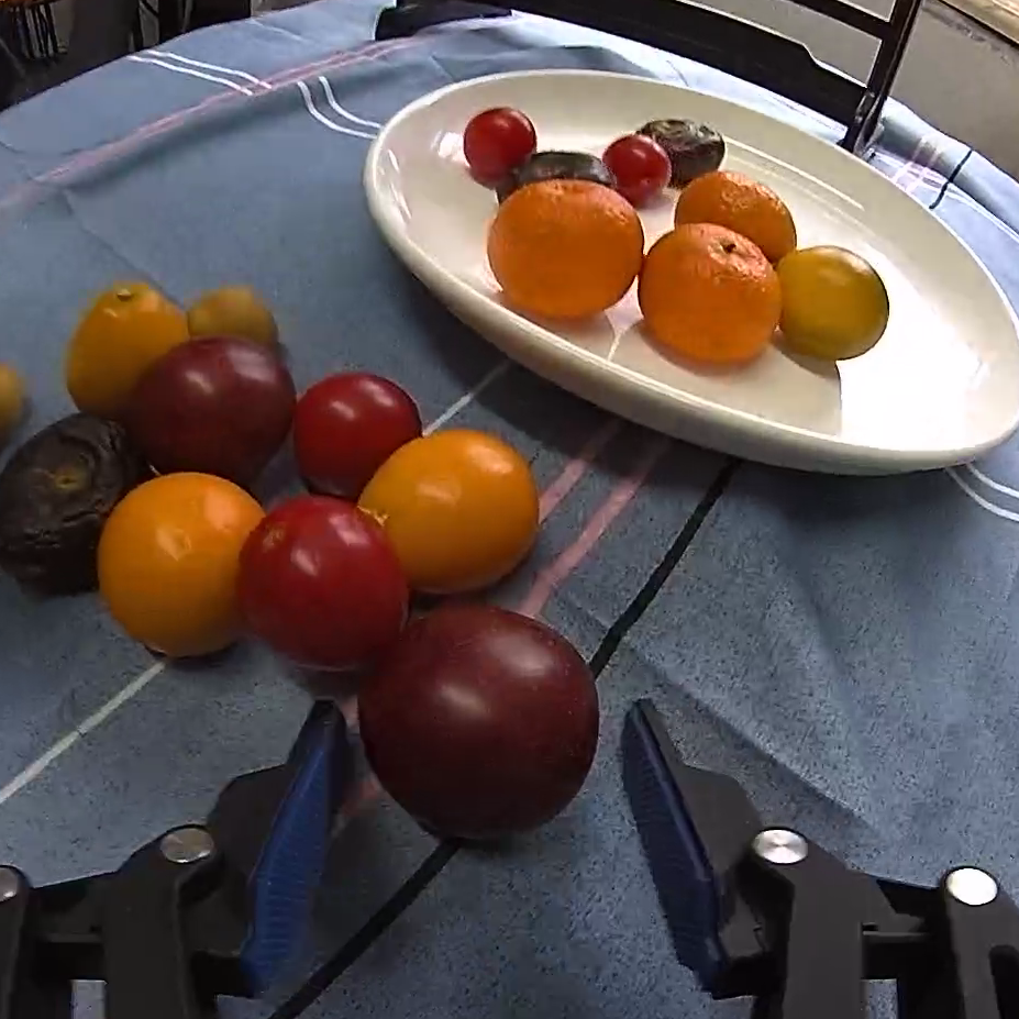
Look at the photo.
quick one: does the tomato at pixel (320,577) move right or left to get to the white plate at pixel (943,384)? right
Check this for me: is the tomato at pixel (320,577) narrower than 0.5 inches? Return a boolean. False
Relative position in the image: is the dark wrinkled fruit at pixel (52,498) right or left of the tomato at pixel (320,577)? left
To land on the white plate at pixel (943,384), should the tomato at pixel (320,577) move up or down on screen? up
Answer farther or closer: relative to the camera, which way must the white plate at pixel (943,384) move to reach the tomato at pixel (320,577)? closer
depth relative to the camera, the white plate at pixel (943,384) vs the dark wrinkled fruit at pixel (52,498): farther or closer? farther
